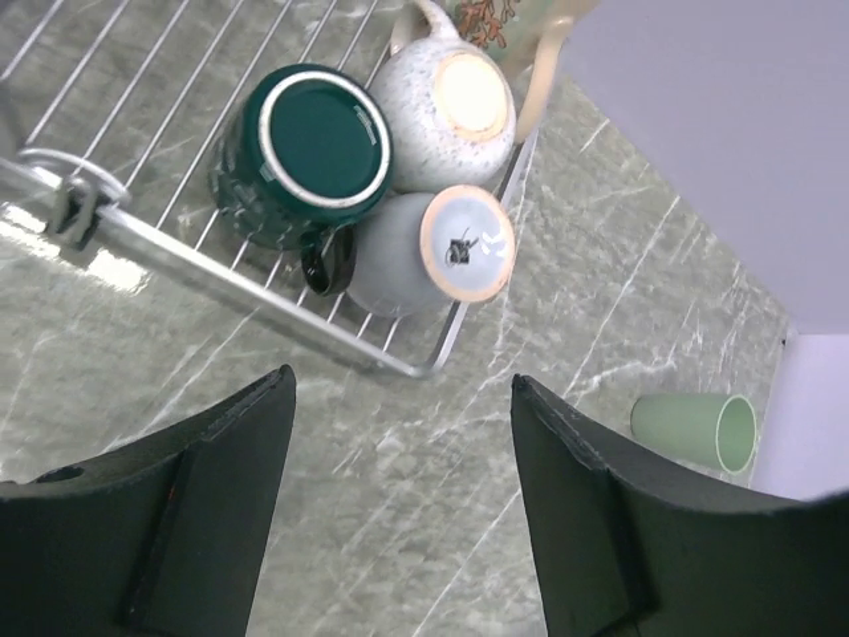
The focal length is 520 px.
1. The gripper must shift which way to line up with the dark green-black cup, left or right? Use a full sentence.
The dark green-black cup is positioned to the gripper's left.
2. In the direction the gripper is pointing, how far off is the dark green-black cup? Use meters. Round it. Use a full sentence.
Projected onto the approach axis, the distance from the fingertips to the dark green-black cup comes to 0.14 m.
